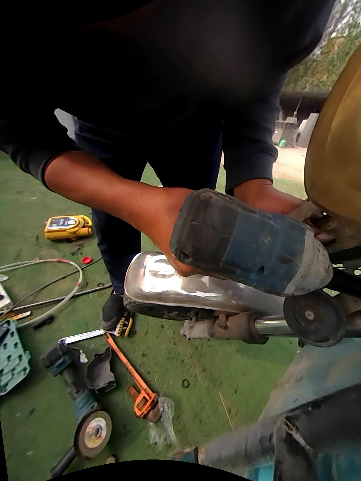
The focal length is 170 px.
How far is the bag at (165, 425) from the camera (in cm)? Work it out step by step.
Edges: (159, 396), (164, 447)
Real size parallel to the image plane ≈ 17.3 cm
Size in pixels = √((164 - 159)² + (447 - 396)²) = 51 px
Distance from the camera = focal length · real size / size in pixels = 170 · 17.3 / 51 = 57.7 cm
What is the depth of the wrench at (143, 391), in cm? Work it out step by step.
Edges: (109, 334), (143, 418)
Real size parallel to the image plane ≈ 36.0 cm
Size in pixels = √((143 - 109)² + (418 - 334)²) = 91 px
Distance from the camera = focal length · real size / size in pixels = 170 · 36.0 / 91 = 67.3 cm
